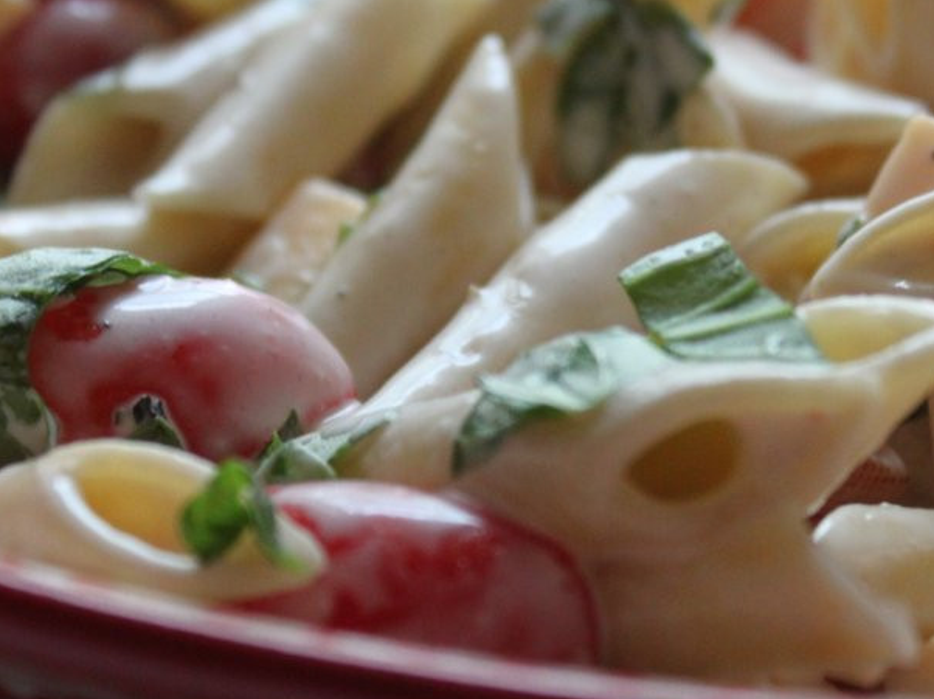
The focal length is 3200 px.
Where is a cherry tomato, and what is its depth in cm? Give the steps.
Pixel: (433, 574)
Opposite edges: (273, 499), (593, 619)
Size in pixels = sqrt((593 - 273)^2 + (619 - 499)^2) = 342 px
Actual size ≈ 1.9 cm
Depth = focal length * actual size / size in pixels = 3200 * 1.9 / 342 = 17.8 cm
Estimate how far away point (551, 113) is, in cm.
24.0
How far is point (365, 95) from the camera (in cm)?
24.1
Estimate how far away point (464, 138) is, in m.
0.221
